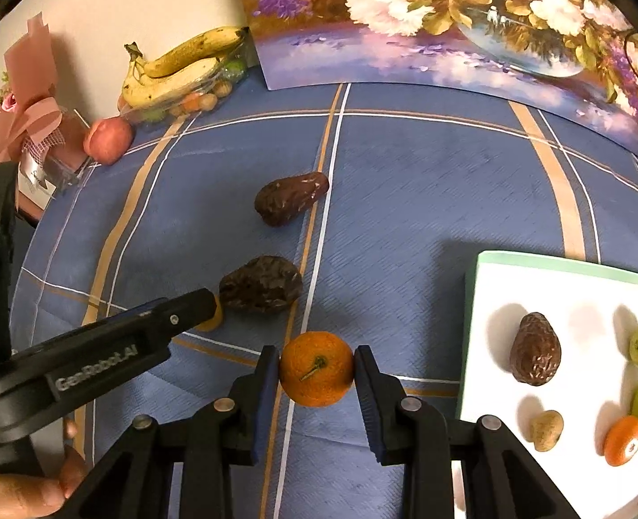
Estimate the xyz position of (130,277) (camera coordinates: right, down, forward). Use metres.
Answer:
(-0.181, 0.014, 0.217)

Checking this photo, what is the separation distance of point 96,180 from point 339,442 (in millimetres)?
489

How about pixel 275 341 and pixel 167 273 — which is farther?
pixel 167 273

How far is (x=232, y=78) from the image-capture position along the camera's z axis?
29.6 cm

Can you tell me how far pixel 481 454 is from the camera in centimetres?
5.1

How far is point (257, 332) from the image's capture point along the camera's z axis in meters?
0.174

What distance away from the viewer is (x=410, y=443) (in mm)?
60

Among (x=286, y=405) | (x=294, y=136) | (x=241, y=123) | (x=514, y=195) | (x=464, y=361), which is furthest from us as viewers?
(x=241, y=123)

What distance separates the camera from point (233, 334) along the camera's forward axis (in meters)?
0.176

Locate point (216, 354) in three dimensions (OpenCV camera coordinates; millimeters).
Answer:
(-71, 65, 173)

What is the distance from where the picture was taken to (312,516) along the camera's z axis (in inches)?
4.55

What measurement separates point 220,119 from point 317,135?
0.140 metres

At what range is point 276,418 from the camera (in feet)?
0.487

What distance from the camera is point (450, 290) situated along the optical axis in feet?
0.524

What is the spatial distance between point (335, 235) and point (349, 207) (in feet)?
0.082

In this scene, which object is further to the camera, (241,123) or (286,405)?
(241,123)

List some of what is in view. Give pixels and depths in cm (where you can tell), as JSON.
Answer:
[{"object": "pink bouquet", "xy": [25, 119]}, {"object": "white tray", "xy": [484, 270]}, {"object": "orange mandarin", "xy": [315, 368], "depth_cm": 10.7}]

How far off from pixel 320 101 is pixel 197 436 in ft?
0.982
